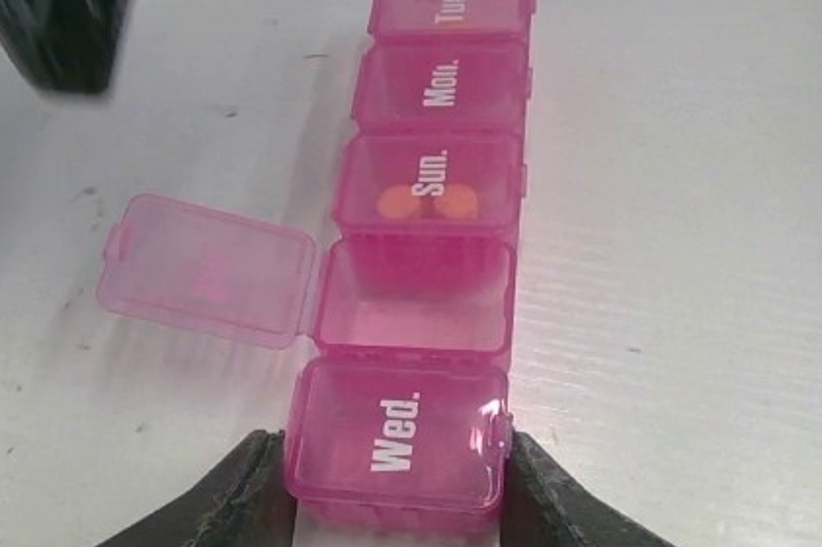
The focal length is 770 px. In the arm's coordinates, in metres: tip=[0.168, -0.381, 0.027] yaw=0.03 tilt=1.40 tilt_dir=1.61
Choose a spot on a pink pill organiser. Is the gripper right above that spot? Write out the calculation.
Pink pill organiser: pixel (399, 420)
Spot straight below the gripper: (397, 452)
Error right in the image ≈ 0.002 m
Error up in the image ≈ -0.001 m
Image right, in the arm's axes = (cos(yaw), sin(yaw)) = (cos(0.03), sin(0.03)) = (1.000, 0.030)
Image up, in the arm's axes = (-sin(yaw), cos(yaw)) = (-0.030, 1.000)
Move = error right × image right + error up × image up = 0.002 × (1.000, 0.030) + (-0.001) × (-0.030, 1.000) = (0.002, -0.001) m
New position = tip + move = (0.168, -0.381) + (0.002, -0.001) = (0.170, -0.382) m
Distance to move = √(0.002² + (-0.001)²) = 0.002 m
Lined up (within 0.02 m)? 0.002 < 0.02, so yes
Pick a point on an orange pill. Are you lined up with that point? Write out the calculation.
Orange pill: pixel (459, 204)
Spot straight below the gripper: (397, 452)
Error right in the image ≈ 0.014 m
Error up in the image ≈ 0.047 m
Image right, in the arm's axes = (cos(yaw), sin(yaw)) = (cos(0.03), sin(0.03)) = (1.000, 0.030)
Image up, in the arm's axes = (-sin(yaw), cos(yaw)) = (-0.030, 1.000)
Move = error right × image right + error up × image up = 0.014 × (1.000, 0.030) + 0.047 × (-0.030, 1.000) = (0.013, 0.047) m
New position = tip + move = (0.168, -0.381) + (0.013, 0.047) = (0.181, -0.334) m
Distance to move = √(0.013² + 0.047²) = 0.049 m
Lined up (within 0.02 m)? 0.049 ≥ 0.02, so no
